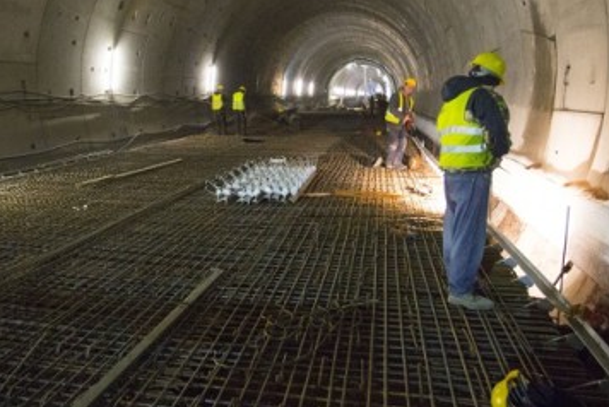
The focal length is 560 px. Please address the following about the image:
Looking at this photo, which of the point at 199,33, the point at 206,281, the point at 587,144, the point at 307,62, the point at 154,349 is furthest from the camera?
the point at 307,62

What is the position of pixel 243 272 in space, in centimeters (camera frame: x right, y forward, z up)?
(-51, 462, -55)

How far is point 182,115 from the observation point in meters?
18.1

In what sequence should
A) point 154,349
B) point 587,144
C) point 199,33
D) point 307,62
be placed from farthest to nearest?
point 307,62 > point 199,33 > point 587,144 > point 154,349

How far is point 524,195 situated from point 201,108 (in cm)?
1434

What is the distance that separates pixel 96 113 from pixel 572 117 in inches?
397

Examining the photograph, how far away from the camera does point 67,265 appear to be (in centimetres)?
465

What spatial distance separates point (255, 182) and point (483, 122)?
14.2ft

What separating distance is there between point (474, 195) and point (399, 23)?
19.5 meters

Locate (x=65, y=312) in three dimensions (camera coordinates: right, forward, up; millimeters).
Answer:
(-1606, 3712, -724)

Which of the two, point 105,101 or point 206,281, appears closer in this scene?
point 206,281

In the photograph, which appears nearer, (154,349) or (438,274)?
(154,349)

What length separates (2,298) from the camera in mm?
3933

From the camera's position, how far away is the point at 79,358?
124 inches

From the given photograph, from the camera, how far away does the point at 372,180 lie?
30.3 feet

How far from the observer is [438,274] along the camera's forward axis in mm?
4731

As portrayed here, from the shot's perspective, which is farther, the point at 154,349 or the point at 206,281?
the point at 206,281

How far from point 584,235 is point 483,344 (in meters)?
2.19

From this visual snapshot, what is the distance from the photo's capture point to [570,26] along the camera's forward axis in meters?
6.48

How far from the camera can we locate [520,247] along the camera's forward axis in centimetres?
706

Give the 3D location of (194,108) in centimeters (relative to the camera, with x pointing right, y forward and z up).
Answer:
(-382, 1880, 328)

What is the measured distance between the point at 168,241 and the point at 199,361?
238 centimetres

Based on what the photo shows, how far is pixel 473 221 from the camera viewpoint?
409 cm
